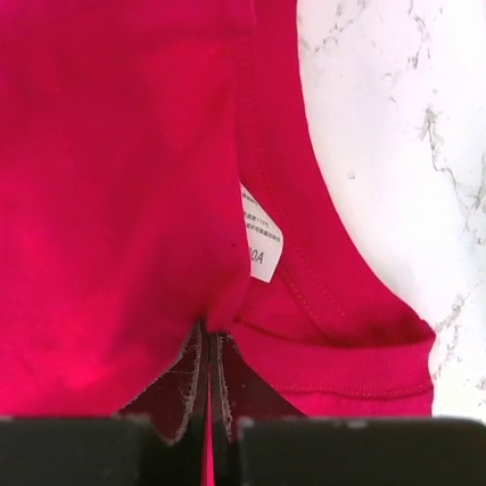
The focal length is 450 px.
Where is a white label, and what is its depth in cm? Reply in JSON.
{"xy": [262, 232], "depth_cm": 14.8}
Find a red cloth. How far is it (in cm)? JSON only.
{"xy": [50, 232], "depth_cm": 13.9}
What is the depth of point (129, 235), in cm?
14.1
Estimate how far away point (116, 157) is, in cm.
13.7
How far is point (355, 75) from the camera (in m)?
0.147
